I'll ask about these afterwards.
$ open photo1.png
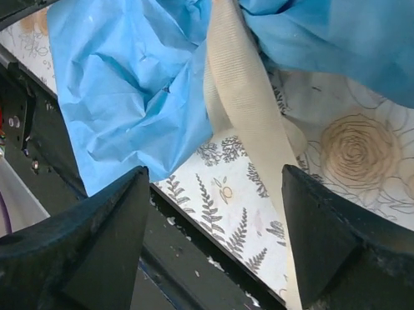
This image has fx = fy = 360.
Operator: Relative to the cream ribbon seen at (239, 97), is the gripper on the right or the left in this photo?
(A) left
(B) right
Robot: (A) left
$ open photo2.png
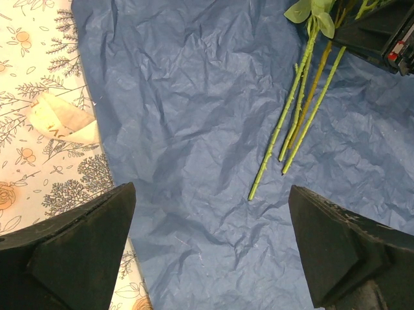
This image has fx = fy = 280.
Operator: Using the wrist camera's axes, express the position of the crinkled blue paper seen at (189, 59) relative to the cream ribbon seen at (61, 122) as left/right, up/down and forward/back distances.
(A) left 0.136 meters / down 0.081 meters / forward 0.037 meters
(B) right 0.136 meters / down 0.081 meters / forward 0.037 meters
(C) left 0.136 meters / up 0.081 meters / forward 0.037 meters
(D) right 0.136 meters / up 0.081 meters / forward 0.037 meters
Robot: (D) right 0.136 meters / up 0.081 meters / forward 0.037 meters
